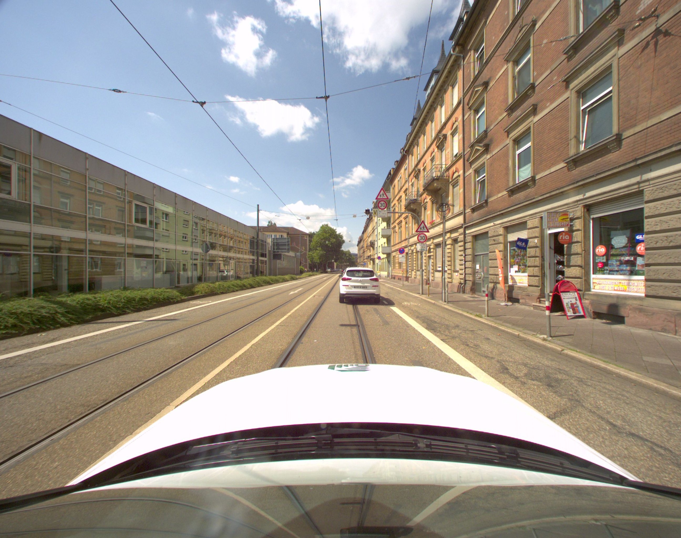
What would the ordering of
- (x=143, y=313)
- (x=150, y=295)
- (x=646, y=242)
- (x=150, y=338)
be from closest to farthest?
1. (x=150, y=338)
2. (x=646, y=242)
3. (x=143, y=313)
4. (x=150, y=295)

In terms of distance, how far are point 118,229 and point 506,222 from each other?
20.4 meters

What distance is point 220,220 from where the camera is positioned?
26.1 meters

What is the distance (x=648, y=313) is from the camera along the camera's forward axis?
5921mm

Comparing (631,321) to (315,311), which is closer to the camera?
(631,321)

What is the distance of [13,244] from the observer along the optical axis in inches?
417

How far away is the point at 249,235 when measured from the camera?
34.1 meters

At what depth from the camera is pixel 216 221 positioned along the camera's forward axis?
82.7ft

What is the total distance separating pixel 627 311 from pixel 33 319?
14.8 metres

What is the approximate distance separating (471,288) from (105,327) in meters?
15.4

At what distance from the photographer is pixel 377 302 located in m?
11.2

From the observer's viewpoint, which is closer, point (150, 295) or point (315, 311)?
point (315, 311)

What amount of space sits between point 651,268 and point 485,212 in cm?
756

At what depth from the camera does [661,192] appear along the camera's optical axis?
5710mm

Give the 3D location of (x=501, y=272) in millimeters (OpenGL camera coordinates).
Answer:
(6614, -183, -10751)

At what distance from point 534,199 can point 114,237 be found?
20198 mm

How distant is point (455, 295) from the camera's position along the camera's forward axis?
1442 cm

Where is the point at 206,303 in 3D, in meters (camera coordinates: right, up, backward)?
(-6.39, -1.62, -11.72)

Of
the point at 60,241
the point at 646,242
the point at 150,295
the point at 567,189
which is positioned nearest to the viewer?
the point at 646,242

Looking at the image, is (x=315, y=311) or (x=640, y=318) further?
(x=315, y=311)

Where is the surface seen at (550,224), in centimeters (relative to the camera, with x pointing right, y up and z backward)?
(638, 132, -792)

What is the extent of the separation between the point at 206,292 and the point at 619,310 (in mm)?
16772

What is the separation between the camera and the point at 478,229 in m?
13.4
